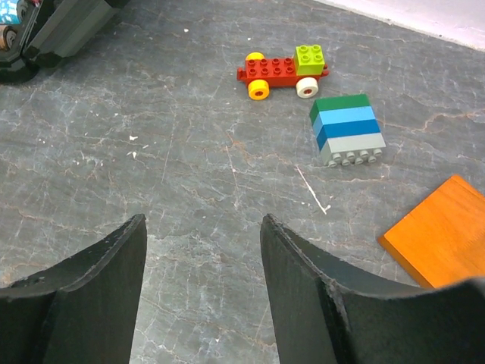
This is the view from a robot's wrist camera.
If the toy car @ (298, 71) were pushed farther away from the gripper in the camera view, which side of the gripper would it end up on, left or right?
right
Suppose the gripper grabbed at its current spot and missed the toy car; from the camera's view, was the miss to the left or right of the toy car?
left
